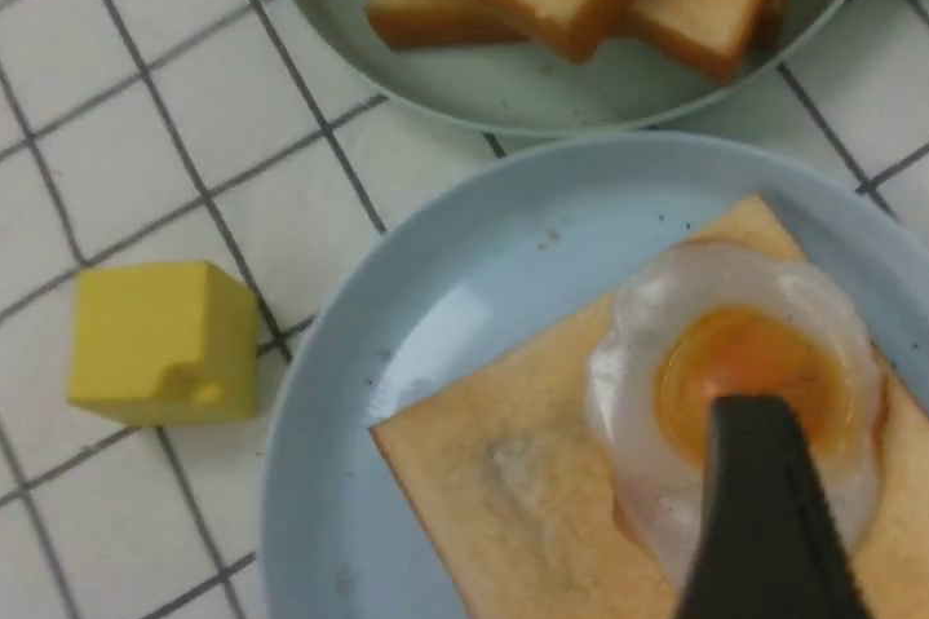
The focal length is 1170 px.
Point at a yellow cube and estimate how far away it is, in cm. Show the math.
Position in the image: (163, 358)
Endpoints: (74, 343), (255, 343)
Size in pixels = 255 - 74 = 181 px
Actual size: about 4.6 cm
Depth = focal length * actual size / size in pixels = 1170 * 4.6 / 181 = 29.7 cm
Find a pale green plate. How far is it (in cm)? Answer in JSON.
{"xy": [508, 91], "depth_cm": 33.6}
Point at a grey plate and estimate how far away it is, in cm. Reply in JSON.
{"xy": [548, 226], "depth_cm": 32.2}
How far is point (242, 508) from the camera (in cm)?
31.5
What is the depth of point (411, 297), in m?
0.320
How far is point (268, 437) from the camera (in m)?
0.299
